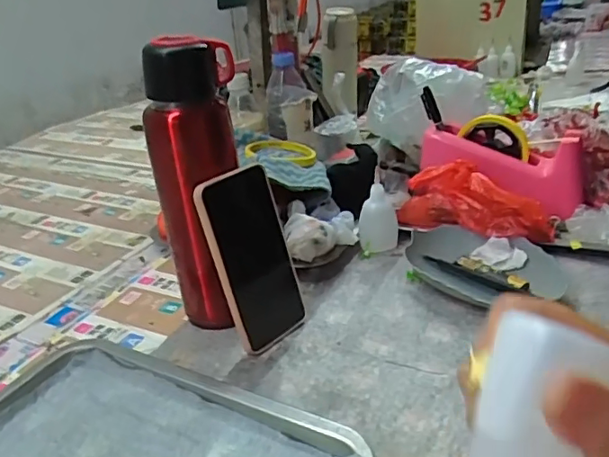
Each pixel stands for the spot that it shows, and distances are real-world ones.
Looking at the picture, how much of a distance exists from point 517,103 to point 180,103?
0.840 metres

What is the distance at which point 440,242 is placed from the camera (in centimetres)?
60.9

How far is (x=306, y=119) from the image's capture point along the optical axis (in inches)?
30.88

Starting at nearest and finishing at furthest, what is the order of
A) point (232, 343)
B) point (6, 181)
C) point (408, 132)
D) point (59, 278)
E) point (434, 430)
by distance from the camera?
point (434, 430), point (232, 343), point (59, 278), point (408, 132), point (6, 181)

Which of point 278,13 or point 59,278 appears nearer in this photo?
point 59,278

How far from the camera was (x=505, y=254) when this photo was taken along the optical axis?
1.880 feet

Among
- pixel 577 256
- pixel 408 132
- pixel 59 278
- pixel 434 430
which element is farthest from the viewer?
pixel 408 132

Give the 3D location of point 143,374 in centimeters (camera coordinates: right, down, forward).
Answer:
(-13.7, 12.4, 46.2)

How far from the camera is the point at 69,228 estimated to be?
0.772 meters

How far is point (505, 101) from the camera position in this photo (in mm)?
1078

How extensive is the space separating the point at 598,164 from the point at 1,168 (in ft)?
3.246

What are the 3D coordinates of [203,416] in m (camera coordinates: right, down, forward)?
(-0.079, 0.147, 0.424)

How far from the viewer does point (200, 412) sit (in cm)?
42.8

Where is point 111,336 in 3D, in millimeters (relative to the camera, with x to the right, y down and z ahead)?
(-193, 108, 544)

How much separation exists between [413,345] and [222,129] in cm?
25.9

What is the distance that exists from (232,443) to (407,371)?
0.508 ft

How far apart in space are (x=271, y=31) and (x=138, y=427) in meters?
0.622

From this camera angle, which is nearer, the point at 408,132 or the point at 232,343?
the point at 232,343

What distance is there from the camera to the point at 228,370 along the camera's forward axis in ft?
1.570

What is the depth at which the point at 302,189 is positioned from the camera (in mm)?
614

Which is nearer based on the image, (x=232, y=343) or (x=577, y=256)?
(x=232, y=343)

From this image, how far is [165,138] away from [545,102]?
0.885m

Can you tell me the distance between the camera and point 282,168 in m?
0.646
